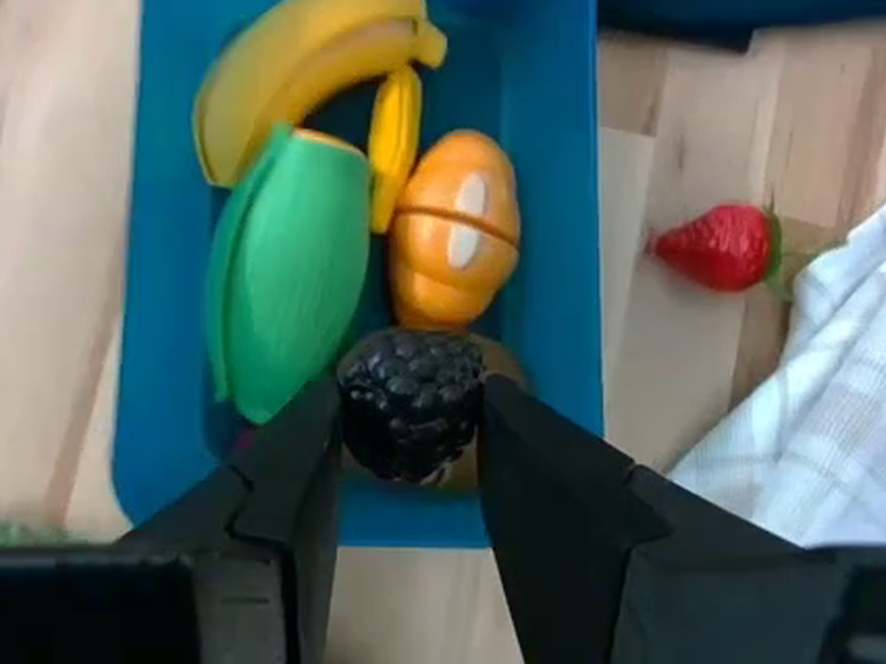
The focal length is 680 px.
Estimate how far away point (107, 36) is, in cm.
25.1
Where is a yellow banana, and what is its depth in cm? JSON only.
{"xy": [346, 30], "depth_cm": 22.1}
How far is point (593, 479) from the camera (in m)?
0.071
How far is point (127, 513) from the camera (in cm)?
16.7
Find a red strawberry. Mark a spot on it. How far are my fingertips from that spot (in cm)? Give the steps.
Where the fingertips would meet: at (420, 413), depth ≈ 11.0 cm
Red strawberry: at (720, 248), depth ≈ 22.5 cm
Ahead = object depth - fingertip depth = 22.5 - 11.0 = 11.5 cm
Right of the fingertips ≈ 11.2 cm
Down from the fingertips ≈ -3.5 cm
Distance = √(ahead² + right² + down²) = √(11.5² + 11.2² + (-3.5)²) = 16.4 cm
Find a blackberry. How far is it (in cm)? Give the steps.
Position in the image: (410, 371)
Edges: (404, 479), (412, 331)
Span in pixels = √((412 - 404)² + (479 - 331)²) = 148 px
Actual span ≈ 2.3 cm
Distance from the camera = focal length · actual span / span in pixels = 680 · 2.3 / 148 = 10.6 cm
